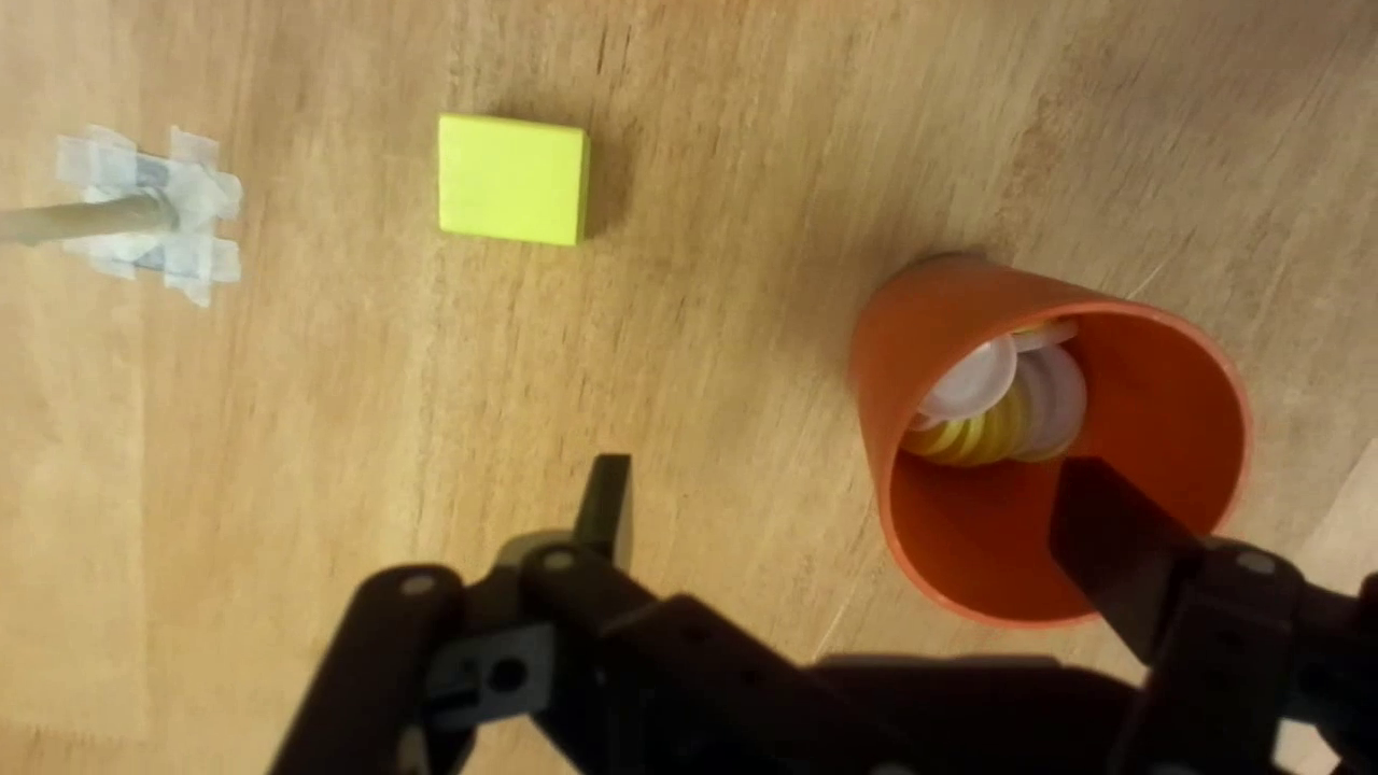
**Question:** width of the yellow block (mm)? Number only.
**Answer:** 36

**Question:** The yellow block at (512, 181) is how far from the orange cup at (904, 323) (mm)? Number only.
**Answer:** 101

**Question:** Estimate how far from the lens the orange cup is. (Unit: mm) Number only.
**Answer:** 191

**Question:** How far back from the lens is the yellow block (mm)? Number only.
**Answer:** 192

